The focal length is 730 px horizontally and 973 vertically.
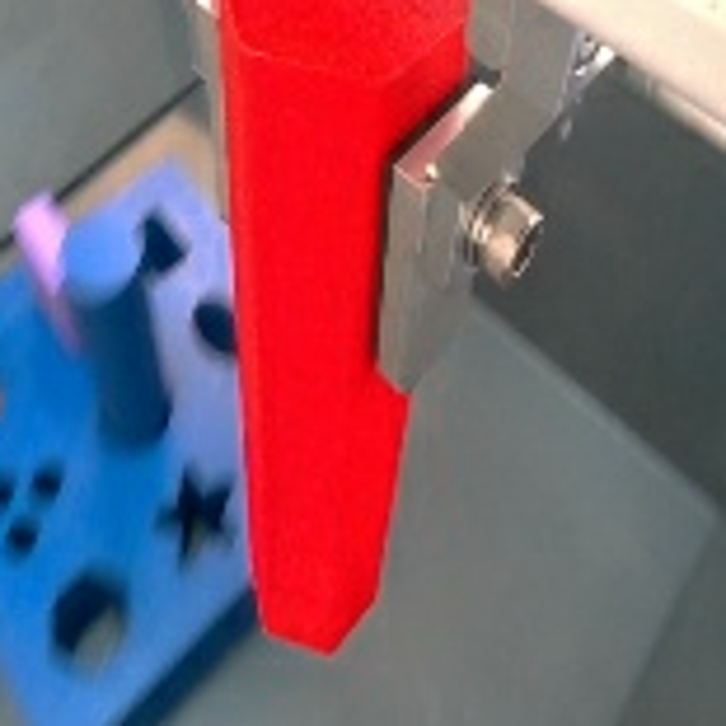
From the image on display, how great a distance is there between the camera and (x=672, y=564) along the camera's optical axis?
0.461 metres

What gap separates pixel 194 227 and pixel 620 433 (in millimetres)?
302

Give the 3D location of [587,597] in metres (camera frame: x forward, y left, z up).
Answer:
(0.446, -0.134, -0.106)

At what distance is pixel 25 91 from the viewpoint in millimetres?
539

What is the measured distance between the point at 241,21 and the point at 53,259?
32.3 centimetres

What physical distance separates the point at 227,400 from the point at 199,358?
0.029 m

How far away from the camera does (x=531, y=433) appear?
495mm

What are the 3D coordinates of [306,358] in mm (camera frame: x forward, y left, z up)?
(140, 11, 1)

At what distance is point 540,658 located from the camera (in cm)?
42.6

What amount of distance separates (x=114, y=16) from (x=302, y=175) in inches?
21.10

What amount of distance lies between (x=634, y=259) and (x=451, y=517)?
0.526ft

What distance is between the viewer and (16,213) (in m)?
0.533

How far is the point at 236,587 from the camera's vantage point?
37.5 centimetres

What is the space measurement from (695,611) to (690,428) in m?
0.086

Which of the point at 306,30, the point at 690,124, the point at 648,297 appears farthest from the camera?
the point at 648,297

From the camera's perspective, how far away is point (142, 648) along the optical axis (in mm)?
356

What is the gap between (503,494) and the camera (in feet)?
1.549

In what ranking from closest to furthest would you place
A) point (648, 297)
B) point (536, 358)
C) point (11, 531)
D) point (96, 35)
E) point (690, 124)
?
point (11, 531)
point (690, 124)
point (648, 297)
point (536, 358)
point (96, 35)

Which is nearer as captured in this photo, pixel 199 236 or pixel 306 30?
pixel 306 30

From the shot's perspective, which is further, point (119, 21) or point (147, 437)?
point (119, 21)

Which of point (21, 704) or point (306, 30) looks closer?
point (306, 30)

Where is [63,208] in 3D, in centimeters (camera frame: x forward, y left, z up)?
(55.4, 23.3, 9.1)

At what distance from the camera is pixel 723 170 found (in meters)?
0.406
